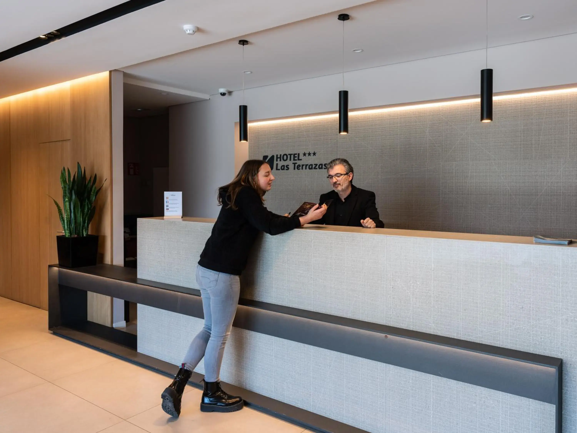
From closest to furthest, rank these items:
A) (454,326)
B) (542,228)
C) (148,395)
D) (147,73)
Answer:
1. (454,326)
2. (148,395)
3. (542,228)
4. (147,73)

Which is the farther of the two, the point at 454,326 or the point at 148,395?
the point at 148,395

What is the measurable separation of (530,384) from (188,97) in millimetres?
5744

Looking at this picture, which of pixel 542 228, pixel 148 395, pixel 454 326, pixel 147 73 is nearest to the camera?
pixel 454 326

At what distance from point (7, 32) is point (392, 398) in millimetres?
3880

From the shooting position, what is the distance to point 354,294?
2809 millimetres

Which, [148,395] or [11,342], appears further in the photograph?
[11,342]

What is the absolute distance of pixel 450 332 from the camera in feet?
8.10

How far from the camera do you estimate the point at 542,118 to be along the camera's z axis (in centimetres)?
432

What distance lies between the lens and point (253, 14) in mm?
3355

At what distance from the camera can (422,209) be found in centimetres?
500

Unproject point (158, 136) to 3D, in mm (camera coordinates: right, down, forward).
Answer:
(-2430, -1502, 8945)

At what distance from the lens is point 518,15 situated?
358cm

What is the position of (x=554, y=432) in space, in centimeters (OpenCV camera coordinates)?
(119, 96, 214)

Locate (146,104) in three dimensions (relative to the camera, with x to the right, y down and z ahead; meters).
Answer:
(-2.21, -1.73, 7.41)

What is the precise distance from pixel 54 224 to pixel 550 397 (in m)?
5.48

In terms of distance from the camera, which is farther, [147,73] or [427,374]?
[147,73]

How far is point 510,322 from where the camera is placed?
7.50 feet

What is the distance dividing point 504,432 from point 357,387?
0.81 m

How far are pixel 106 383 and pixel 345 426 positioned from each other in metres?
1.90

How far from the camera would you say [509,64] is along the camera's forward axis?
430 centimetres

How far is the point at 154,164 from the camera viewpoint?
9.15 m

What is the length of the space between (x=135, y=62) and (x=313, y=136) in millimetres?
2203
